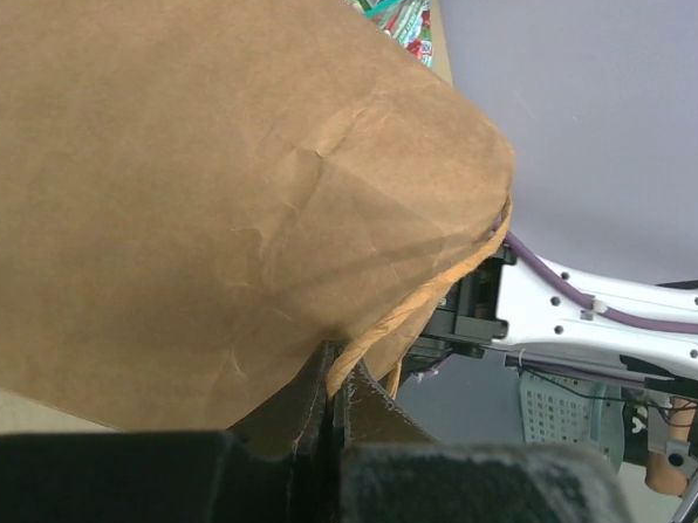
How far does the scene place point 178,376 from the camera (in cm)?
14.6

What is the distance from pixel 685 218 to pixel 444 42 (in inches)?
18.34

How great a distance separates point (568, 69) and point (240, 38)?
2.206 feet

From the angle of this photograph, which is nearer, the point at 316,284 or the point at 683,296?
the point at 316,284

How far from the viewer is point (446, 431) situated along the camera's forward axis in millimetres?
779

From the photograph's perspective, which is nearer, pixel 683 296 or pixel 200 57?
pixel 200 57

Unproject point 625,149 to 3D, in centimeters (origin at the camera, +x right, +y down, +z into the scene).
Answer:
(42.1, -17.1, 67.7)

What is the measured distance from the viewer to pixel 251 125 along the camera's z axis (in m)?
0.157

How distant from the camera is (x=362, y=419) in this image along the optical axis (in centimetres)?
8.2

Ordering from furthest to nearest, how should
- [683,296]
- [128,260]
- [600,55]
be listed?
[600,55]
[683,296]
[128,260]

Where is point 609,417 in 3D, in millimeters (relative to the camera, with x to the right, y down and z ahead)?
(550, 329, 928)

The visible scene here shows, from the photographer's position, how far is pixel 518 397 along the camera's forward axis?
992 millimetres

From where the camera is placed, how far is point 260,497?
4.5cm

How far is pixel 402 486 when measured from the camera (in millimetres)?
30

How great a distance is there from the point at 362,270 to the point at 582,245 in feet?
2.461

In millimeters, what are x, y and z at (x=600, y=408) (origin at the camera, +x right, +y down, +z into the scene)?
(502, 295, 881)

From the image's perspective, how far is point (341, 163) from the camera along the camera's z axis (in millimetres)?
156

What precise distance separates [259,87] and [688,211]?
0.731m

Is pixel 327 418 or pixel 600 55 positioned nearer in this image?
pixel 327 418

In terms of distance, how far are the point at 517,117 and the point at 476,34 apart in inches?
5.96

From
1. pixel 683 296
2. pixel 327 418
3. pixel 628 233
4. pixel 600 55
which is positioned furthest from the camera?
pixel 628 233

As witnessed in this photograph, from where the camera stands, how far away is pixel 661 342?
280 mm

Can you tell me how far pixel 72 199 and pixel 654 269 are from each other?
0.825 metres
